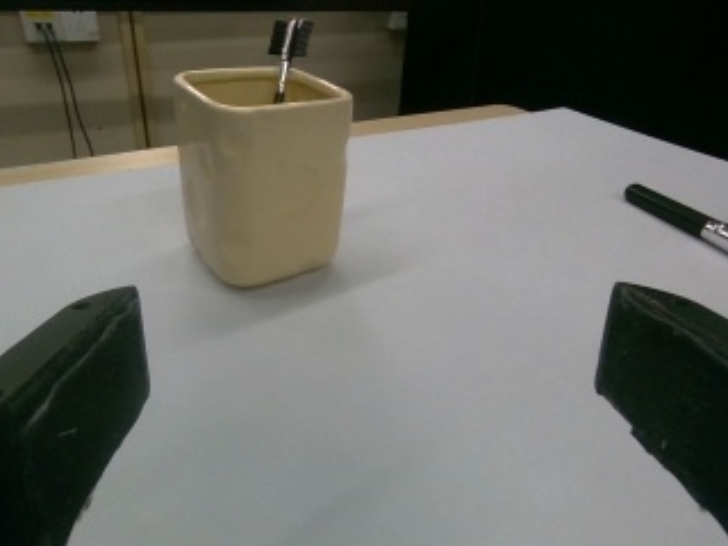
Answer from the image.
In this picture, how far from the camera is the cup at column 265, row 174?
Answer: Approximately 24.8 centimeters.
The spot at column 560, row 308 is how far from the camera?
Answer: Approximately 31.3 centimeters.
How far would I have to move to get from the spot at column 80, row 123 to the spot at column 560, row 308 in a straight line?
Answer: Approximately 139.6 centimeters.
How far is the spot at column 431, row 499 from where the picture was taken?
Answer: Approximately 19.4 centimeters.
